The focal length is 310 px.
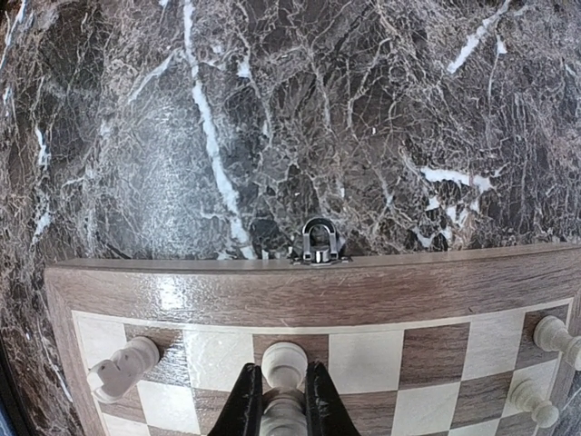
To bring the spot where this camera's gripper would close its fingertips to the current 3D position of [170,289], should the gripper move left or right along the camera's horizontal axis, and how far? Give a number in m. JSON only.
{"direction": "left", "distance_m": 0.047}

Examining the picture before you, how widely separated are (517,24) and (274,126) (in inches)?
6.20

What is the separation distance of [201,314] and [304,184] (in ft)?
0.234

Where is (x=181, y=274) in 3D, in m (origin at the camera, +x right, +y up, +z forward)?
(-0.041, -0.023, 0.121)

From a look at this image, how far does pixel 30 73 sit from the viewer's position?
15.0cm

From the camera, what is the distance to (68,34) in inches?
5.74

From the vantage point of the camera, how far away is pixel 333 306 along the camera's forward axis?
0.115 metres

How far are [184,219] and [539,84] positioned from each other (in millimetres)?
206

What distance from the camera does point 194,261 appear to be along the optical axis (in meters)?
0.144

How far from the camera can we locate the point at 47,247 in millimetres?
155

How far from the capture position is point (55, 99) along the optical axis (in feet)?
0.488

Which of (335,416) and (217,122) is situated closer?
(335,416)

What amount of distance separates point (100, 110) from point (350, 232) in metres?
0.148

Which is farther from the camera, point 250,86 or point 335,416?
point 250,86

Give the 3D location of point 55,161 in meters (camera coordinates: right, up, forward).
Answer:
(-0.136, 0.035, 0.151)

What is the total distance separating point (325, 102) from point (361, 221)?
0.185ft

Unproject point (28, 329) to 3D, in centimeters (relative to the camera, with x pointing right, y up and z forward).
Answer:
(-18.2, -7.9, 16.3)

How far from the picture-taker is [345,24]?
0.131 m

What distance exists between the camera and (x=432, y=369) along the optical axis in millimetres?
112

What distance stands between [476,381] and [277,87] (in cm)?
16.5

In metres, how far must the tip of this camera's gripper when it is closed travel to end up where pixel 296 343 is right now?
0.024

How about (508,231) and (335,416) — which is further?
(508,231)

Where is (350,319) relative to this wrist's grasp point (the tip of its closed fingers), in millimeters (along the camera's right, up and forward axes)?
(26, 13, 21)

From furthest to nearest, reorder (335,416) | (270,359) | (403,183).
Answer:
(403,183) > (270,359) > (335,416)

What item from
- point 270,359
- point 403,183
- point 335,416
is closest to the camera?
point 335,416

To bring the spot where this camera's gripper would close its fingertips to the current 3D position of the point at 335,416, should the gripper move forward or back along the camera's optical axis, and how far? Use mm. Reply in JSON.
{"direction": "back", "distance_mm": 31}

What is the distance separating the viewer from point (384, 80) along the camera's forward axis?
5.15 inches
